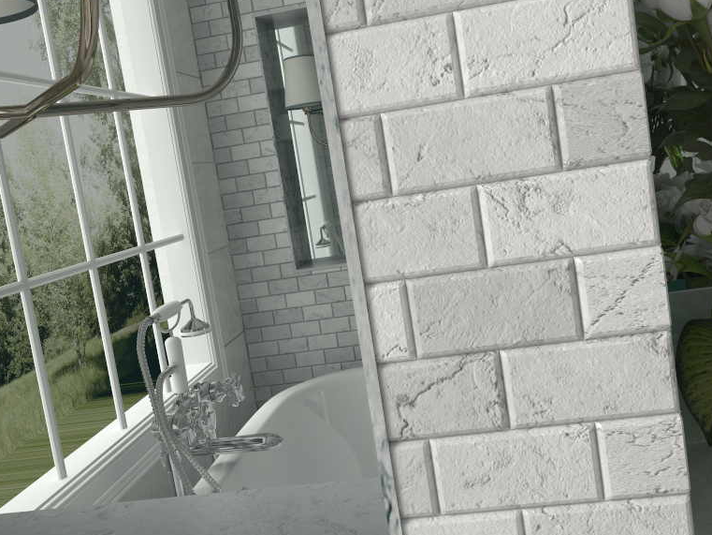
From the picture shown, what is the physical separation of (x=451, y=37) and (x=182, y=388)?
48 cm

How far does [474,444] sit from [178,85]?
469 millimetres

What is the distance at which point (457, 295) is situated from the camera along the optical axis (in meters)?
0.66

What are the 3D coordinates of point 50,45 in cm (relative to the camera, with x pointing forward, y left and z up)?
(87, 32, 23)

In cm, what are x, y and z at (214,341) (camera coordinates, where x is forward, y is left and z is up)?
(89, 15, -8)

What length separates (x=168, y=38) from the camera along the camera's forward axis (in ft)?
2.78

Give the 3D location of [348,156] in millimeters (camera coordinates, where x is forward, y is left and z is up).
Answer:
(658, 6, 89)

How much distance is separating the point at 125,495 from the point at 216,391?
0.16m

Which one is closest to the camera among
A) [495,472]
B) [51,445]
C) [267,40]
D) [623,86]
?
[623,86]

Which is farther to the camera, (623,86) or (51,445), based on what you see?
(51,445)

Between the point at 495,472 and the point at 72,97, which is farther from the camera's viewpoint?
the point at 72,97

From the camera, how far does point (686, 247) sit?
1.17m

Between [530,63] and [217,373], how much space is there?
0.47 meters

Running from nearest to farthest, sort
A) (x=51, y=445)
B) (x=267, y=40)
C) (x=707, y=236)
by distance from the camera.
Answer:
(x=267, y=40) < (x=51, y=445) < (x=707, y=236)

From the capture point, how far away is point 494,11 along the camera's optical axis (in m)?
0.63

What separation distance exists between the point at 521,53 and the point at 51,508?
0.71 m

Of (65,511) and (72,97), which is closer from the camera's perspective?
(72,97)

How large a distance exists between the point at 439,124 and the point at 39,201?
0.48 metres

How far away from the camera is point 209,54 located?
2.77 feet

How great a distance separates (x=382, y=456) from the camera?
2.25ft

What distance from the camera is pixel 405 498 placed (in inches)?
27.2

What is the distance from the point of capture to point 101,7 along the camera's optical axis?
0.85 m

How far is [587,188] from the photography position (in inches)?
25.1
